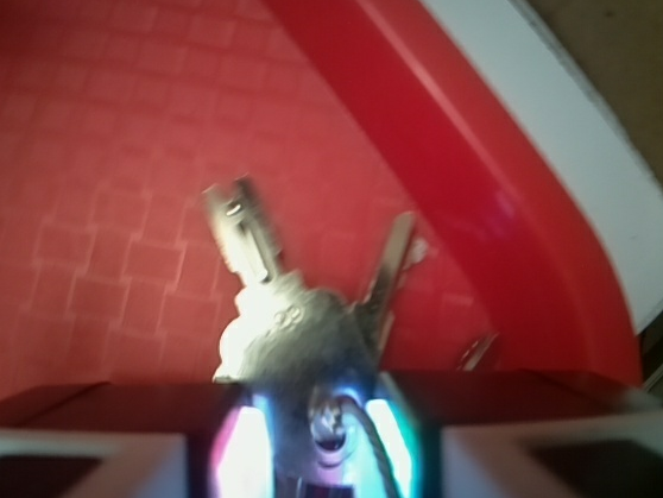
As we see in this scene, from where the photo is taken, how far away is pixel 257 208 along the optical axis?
0.251 ft

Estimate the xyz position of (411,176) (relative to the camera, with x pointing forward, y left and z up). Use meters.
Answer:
(0.081, -0.016, 0.015)

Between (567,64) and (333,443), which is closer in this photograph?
(333,443)

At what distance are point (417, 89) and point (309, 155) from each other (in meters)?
0.02

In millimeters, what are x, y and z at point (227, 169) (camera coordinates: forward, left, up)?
(77, 20, 16)

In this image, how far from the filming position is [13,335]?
0.06 meters

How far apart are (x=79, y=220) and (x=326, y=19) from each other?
6.2cm

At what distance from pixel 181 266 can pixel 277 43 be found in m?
0.05

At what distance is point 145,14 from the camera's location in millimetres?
80

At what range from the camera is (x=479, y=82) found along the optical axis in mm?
72

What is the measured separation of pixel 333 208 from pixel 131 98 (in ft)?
0.15

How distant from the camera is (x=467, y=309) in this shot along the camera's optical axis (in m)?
0.08

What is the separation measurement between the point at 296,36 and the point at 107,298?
67 mm

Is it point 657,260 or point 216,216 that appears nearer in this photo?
point 216,216

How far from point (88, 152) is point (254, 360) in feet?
0.17

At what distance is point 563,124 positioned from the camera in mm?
98

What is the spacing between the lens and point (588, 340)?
6.7cm

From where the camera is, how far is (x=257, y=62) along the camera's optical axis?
3.27 inches

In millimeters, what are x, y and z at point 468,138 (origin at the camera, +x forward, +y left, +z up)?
(70, -24, 19)

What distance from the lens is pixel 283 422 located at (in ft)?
0.22
